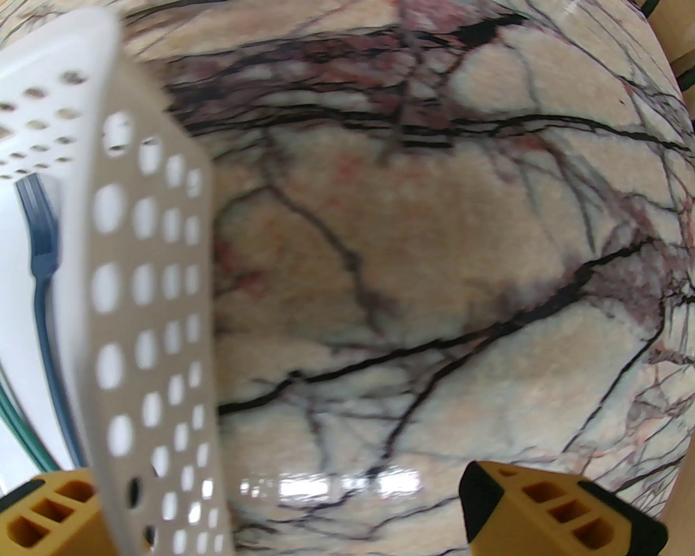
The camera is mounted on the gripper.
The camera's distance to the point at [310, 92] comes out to twelve centimetres.
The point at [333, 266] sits twelve centimetres from the camera.
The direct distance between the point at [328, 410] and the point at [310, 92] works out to twelve centimetres.
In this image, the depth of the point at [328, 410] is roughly thirteen centimetres.
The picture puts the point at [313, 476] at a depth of thirteen centimetres.
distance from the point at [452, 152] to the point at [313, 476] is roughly thirteen centimetres
